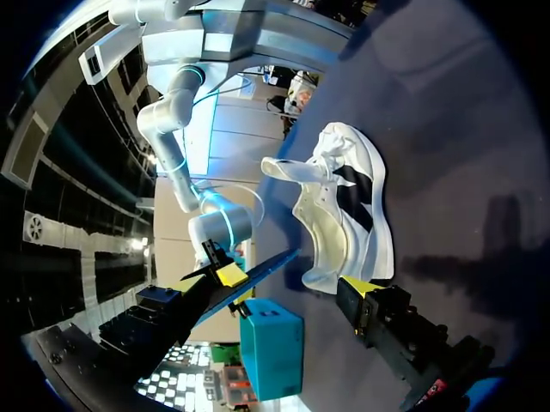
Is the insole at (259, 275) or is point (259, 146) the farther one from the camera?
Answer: point (259, 146)
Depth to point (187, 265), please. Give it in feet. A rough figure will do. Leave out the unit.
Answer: 7
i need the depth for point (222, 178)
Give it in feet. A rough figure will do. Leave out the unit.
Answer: 8
